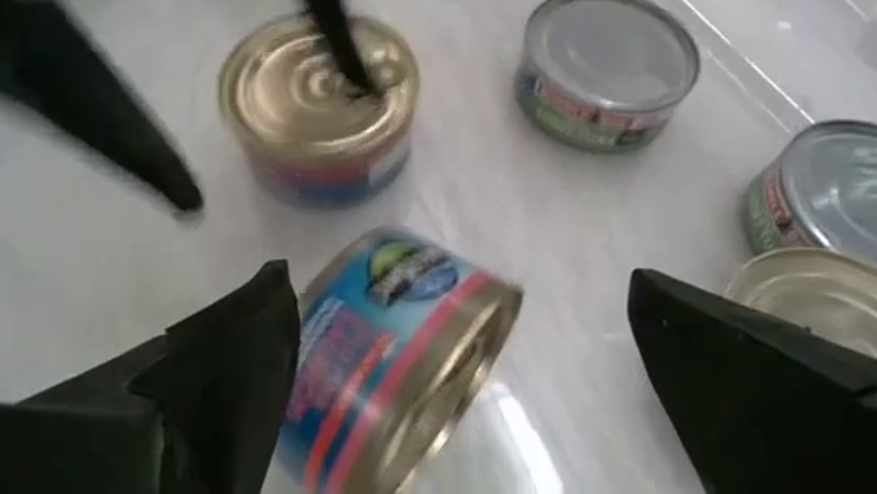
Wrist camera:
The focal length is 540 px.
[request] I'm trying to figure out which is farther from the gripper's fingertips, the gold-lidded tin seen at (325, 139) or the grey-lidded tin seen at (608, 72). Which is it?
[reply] grey-lidded tin
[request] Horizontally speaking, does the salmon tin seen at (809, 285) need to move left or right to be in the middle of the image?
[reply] left
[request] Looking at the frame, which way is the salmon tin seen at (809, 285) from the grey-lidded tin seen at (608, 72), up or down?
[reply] down
